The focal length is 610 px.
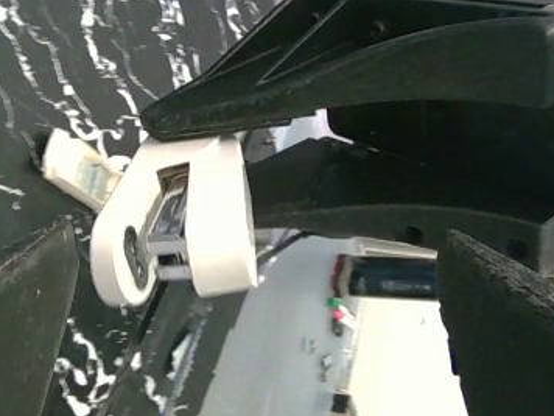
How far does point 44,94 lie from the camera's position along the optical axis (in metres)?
0.373

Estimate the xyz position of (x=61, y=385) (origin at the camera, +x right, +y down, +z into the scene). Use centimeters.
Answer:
(-13.7, 11.2, 39.0)

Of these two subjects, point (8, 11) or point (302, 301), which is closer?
point (8, 11)

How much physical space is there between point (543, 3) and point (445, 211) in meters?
0.065

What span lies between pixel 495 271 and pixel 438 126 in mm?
99

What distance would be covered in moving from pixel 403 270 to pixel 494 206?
0.849 metres

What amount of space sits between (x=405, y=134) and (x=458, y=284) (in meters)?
0.093

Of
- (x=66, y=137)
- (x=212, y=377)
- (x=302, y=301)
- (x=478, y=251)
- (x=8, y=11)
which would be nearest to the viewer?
(x=478, y=251)

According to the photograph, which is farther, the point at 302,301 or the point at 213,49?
the point at 302,301

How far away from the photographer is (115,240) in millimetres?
159

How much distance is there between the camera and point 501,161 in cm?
18.9

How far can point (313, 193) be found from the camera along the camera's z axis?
20.4 centimetres

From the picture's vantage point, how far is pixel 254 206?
0.662 ft

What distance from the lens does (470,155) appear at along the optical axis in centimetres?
19.8

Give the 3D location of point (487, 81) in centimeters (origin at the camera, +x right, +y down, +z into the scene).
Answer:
(5.5, -3.3, 16.0)

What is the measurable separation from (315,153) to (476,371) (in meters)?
0.120

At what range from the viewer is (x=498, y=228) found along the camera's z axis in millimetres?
182

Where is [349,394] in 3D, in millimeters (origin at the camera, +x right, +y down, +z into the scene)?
(113, 292, 985)

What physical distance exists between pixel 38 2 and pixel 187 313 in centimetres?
29.4

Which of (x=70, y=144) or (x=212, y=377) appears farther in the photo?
(x=212, y=377)

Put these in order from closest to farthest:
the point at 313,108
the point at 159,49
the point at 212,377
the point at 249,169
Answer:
1. the point at 313,108
2. the point at 249,169
3. the point at 159,49
4. the point at 212,377

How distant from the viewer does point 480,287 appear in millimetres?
119

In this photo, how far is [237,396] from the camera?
642 millimetres
